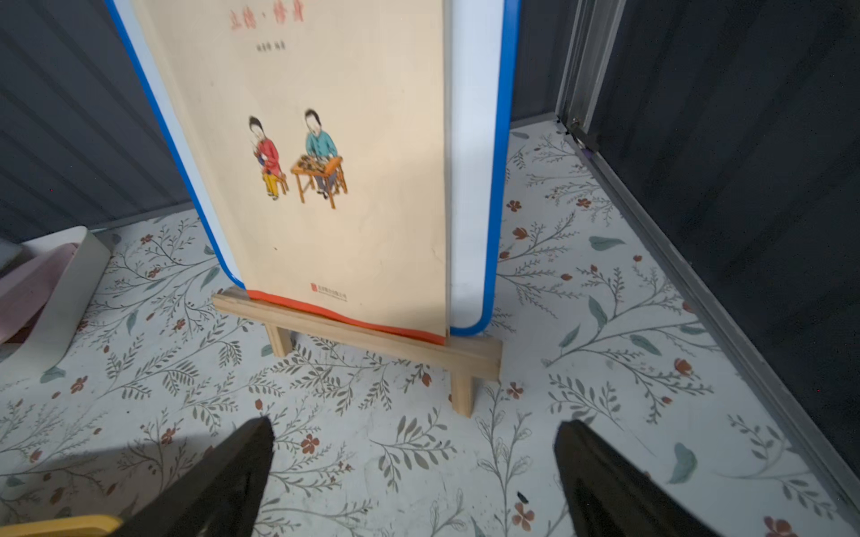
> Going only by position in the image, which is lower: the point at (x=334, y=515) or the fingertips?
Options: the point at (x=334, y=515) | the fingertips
the point at (x=334, y=515)
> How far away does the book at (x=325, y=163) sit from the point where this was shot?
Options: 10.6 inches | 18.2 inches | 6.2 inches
6.2 inches
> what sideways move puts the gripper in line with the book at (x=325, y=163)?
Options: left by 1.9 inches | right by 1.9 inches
left by 1.9 inches
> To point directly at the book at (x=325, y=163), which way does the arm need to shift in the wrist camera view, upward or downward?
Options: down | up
up
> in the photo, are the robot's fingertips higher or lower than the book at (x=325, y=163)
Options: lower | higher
lower
